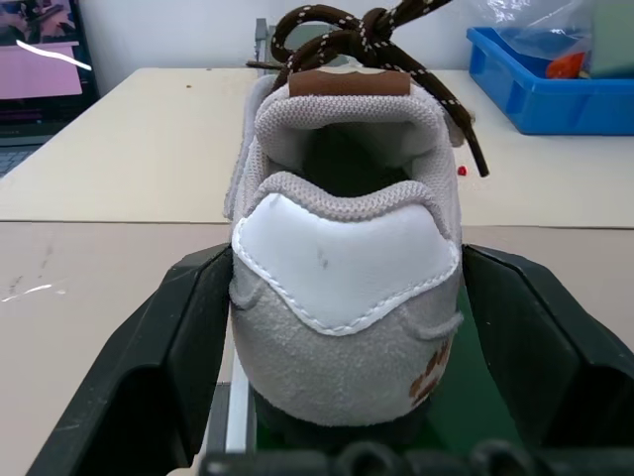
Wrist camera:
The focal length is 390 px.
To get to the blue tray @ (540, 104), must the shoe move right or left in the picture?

right

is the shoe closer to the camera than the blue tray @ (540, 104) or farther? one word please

closer

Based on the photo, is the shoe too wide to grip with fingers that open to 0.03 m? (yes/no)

yes

